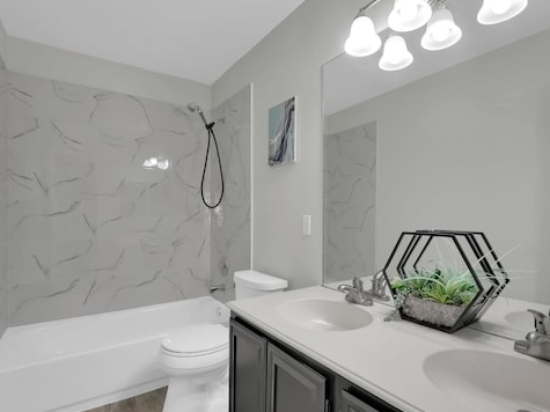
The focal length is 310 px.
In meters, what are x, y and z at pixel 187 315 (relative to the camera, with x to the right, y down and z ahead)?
(-0.81, 1.02, 2.97)

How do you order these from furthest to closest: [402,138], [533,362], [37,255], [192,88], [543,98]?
1. [192,88]
2. [37,255]
3. [402,138]
4. [543,98]
5. [533,362]

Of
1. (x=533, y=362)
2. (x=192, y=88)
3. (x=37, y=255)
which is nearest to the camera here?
(x=533, y=362)

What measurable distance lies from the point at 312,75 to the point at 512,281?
1.43 meters

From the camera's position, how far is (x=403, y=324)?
1.03 m

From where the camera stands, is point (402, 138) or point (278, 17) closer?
point (402, 138)

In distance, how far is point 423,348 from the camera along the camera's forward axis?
83 cm

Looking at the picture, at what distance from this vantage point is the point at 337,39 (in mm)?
1661

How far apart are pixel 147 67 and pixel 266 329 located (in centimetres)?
265

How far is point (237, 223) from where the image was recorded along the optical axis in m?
2.64

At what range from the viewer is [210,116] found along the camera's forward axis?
3.22 meters

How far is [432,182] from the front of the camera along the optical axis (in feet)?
3.81

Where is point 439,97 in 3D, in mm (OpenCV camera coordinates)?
(624, -408, 1149)

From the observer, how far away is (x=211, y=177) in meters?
3.17

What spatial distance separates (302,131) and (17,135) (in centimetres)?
213

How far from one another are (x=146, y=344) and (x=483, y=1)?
259cm

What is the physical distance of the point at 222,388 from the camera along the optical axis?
2.05 m

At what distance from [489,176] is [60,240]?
290cm

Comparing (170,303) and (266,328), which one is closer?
(266,328)

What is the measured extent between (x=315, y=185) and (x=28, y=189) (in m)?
2.18

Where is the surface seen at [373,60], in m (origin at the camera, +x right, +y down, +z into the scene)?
(0.47, -0.68, 1.47)

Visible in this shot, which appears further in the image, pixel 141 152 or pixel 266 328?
pixel 141 152

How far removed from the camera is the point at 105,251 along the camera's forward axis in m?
2.75
